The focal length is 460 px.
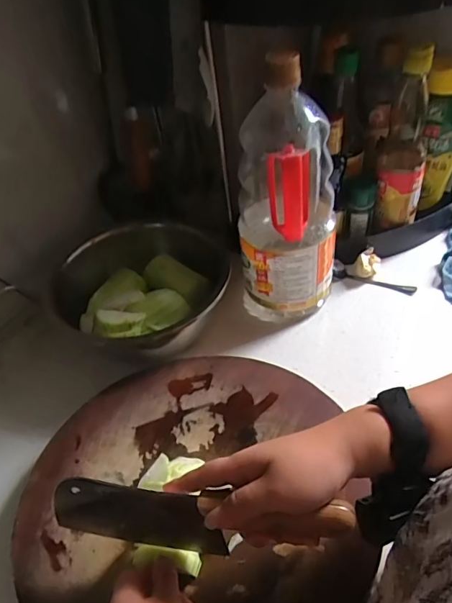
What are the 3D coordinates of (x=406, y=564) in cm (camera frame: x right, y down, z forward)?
(11.8, 17.1, 26.5)

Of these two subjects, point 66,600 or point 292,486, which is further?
point 66,600

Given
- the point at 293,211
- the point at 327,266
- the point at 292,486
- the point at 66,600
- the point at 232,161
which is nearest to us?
the point at 292,486

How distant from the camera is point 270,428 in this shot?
460 mm

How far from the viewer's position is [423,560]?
242 mm

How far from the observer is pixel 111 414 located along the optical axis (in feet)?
1.625

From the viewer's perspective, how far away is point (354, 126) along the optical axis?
2.222 feet

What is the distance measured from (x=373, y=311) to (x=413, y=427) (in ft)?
1.098

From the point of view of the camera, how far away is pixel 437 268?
26.11 inches

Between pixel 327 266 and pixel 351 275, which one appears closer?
pixel 327 266

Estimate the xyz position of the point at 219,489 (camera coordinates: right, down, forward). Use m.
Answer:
(-0.005, 0.136, 0.310)

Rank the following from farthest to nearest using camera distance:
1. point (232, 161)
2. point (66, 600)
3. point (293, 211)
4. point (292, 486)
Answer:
point (232, 161) > point (293, 211) > point (66, 600) > point (292, 486)

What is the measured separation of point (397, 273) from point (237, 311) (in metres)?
0.248

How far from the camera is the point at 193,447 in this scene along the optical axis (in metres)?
0.452

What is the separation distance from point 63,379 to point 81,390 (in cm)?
3.0

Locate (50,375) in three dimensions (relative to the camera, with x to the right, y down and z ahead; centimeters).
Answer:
(-22.1, 9.7, 58.2)

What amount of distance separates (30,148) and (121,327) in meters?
0.453

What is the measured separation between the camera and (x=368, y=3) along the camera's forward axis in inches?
21.56

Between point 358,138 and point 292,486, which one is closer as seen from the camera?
point 292,486

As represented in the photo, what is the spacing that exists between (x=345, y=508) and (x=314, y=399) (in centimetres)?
20.0

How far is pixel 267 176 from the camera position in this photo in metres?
0.513

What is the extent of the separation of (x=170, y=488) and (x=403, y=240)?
1.737ft

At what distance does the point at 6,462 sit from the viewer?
513 mm
